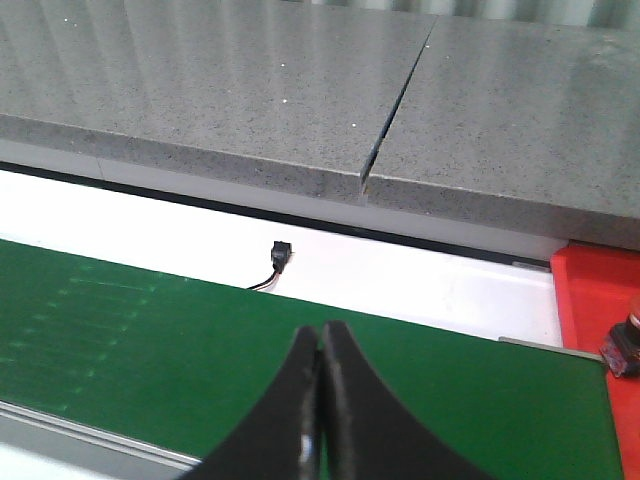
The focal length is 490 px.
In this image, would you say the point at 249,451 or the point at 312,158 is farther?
the point at 312,158

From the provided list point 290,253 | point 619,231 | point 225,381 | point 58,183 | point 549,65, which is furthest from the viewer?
point 549,65

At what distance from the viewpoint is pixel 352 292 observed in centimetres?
52.5

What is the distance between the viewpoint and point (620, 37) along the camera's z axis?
2.899ft

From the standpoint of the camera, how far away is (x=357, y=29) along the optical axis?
2.987ft

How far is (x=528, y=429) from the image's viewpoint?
0.332 meters

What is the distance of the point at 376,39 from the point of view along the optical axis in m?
0.865

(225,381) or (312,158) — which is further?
(312,158)

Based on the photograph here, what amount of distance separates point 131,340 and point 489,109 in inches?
20.31

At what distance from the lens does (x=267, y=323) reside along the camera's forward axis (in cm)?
40.1

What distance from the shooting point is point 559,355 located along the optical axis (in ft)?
1.233

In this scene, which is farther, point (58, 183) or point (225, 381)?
point (58, 183)

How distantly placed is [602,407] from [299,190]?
0.352 meters

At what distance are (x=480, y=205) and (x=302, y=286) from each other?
205mm

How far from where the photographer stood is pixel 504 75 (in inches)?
29.21

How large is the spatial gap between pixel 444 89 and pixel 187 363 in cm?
52.4

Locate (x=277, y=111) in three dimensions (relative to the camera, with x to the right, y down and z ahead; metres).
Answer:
(-0.051, -0.153, 0.644)

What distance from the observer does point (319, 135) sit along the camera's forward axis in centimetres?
59.3

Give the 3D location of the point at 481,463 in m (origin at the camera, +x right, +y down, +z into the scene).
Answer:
(0.105, 0.149, 0.316)

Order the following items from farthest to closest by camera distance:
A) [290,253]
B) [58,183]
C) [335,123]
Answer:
[58,183] > [335,123] > [290,253]

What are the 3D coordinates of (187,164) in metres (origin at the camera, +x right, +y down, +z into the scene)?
(-0.155, -0.077, 0.591)

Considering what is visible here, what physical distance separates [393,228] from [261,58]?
0.391m

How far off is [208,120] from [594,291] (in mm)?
484
